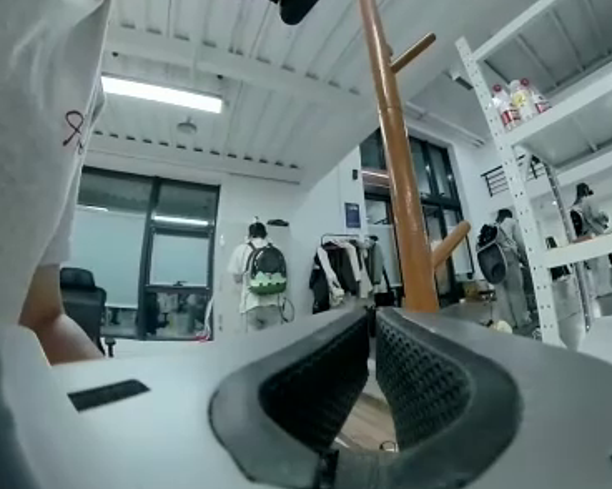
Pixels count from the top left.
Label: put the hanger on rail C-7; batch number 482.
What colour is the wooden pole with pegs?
Brown
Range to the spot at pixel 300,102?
Approximately 2.34 m.
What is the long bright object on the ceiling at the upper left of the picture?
It is a ceiling light.
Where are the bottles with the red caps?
On the white shelf
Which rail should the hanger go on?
Rail C-7
